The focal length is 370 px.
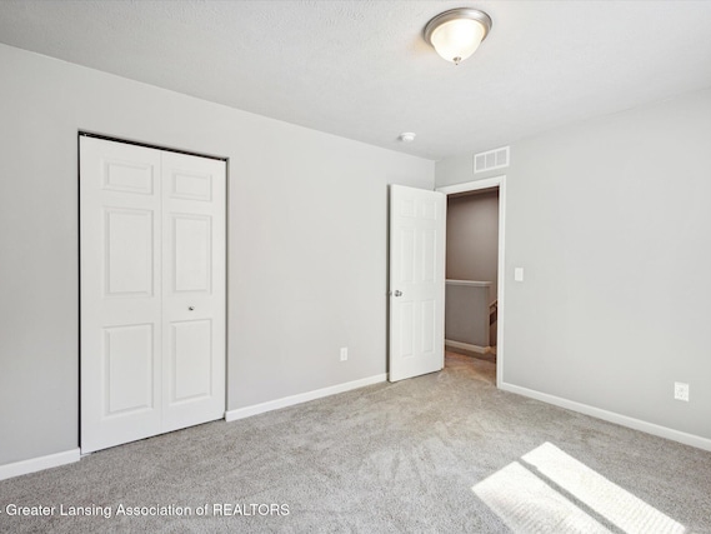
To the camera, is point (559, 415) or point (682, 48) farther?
point (559, 415)

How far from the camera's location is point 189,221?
110 inches

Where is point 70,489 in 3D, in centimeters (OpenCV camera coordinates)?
(-156, 122, 208)

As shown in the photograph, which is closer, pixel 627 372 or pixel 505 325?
pixel 627 372

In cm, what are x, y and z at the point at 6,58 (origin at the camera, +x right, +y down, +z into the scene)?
(-198, -119, 216)

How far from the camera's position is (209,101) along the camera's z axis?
2.83 metres

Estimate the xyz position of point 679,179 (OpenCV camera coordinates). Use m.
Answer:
(2.33, -0.63, 2.58)

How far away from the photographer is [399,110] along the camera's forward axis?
2.93 metres

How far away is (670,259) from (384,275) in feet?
7.79

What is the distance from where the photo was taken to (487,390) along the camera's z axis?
3638mm

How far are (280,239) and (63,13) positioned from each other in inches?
73.0

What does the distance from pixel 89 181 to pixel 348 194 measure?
2.03 meters

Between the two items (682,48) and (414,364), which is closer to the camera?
(682,48)

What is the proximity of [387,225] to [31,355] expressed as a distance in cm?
298

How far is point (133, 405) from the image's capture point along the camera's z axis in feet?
8.49

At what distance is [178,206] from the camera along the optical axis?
9.03 feet

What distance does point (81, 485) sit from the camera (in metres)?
2.11

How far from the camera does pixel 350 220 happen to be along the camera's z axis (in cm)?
364

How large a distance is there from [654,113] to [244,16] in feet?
9.54

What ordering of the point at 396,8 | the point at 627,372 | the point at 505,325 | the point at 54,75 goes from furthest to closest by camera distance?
1. the point at 505,325
2. the point at 627,372
3. the point at 54,75
4. the point at 396,8

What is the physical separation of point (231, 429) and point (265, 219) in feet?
5.43

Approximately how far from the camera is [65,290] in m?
2.35

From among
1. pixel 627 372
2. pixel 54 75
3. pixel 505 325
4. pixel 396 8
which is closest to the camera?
pixel 396 8
